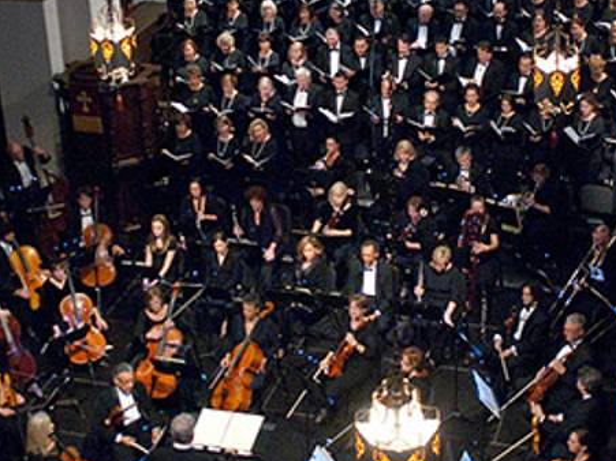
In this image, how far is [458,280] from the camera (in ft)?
35.9

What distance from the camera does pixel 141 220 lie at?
45.0 ft

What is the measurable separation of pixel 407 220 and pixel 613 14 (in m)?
3.93

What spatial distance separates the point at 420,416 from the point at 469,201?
450 centimetres

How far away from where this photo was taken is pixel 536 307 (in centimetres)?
1109

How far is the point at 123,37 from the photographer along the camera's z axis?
12198mm

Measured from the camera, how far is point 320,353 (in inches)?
448

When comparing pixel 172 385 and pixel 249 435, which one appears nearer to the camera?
pixel 249 435

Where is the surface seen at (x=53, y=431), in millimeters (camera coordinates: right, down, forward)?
(-1785, 1412, 9417)

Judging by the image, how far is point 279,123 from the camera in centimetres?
1333

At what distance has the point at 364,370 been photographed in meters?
11.1

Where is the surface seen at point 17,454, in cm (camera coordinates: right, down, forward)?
(-214, 165, 985)

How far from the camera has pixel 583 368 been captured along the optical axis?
9.13 metres

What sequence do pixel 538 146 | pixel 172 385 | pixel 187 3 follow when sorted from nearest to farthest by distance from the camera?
pixel 172 385 < pixel 538 146 < pixel 187 3

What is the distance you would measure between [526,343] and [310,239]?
6.39 feet

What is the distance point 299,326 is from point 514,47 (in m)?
4.44

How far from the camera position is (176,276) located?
11891 mm

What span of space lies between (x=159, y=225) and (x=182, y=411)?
209 cm

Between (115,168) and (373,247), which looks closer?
(373,247)

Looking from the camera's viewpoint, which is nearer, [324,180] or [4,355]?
[4,355]

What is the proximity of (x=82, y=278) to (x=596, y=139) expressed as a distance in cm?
484

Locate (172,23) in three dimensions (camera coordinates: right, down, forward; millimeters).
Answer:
(-1586, -2425, 15499)

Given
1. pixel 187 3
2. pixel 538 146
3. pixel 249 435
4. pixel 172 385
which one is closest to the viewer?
pixel 249 435
